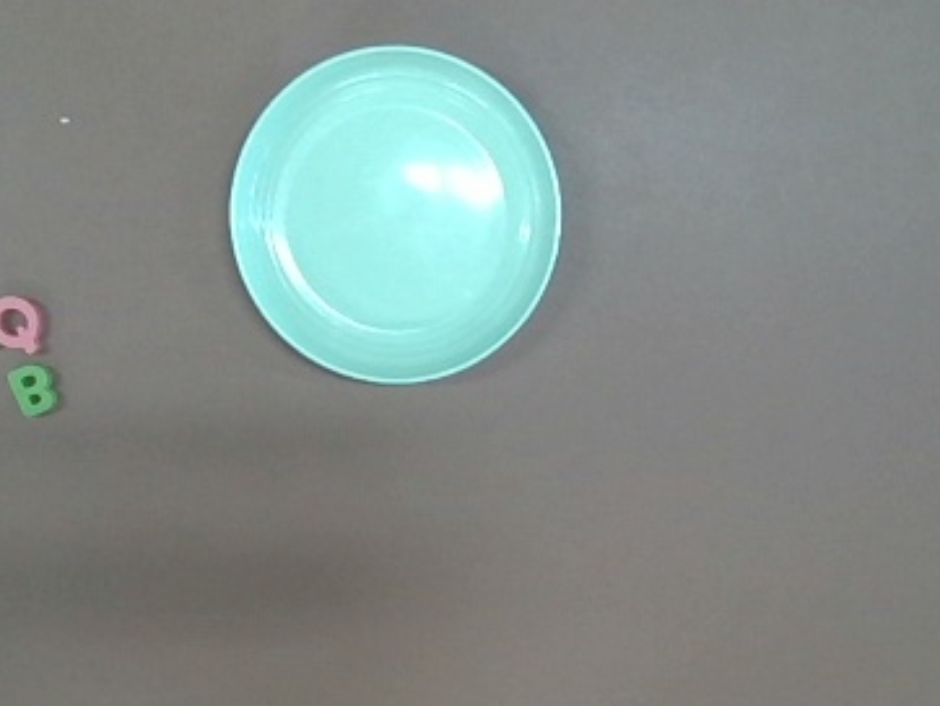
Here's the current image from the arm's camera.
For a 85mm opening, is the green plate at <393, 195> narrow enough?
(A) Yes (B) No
(B)
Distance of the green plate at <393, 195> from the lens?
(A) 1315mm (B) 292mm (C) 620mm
(C)
